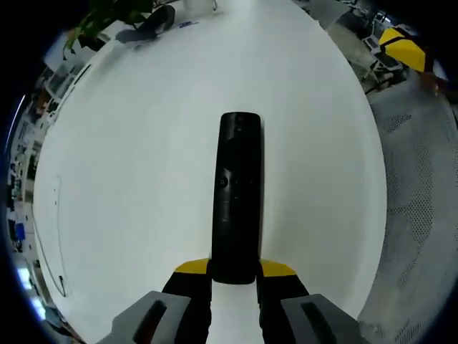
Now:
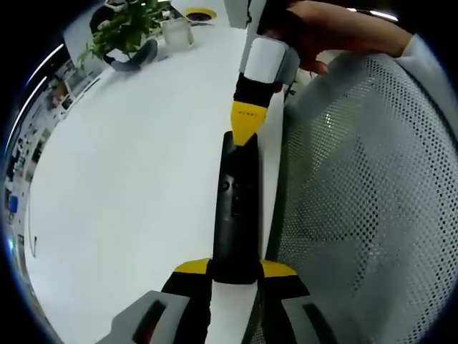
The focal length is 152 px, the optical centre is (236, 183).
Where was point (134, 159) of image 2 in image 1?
hidden
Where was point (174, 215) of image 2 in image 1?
[331, 216]
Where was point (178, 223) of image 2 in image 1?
[336, 223]
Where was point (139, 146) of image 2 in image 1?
hidden
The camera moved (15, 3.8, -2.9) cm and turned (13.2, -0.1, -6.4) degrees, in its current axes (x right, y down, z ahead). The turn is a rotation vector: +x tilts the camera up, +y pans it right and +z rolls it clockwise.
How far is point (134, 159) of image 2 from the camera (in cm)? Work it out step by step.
In image 1: hidden, so can't triangulate
Depth by eye ≈ 17.0 cm
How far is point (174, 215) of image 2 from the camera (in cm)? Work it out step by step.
In image 1: (331, 216)
Lens distortion: too large to triangulate
Depth by eye ≈ 14.2 cm
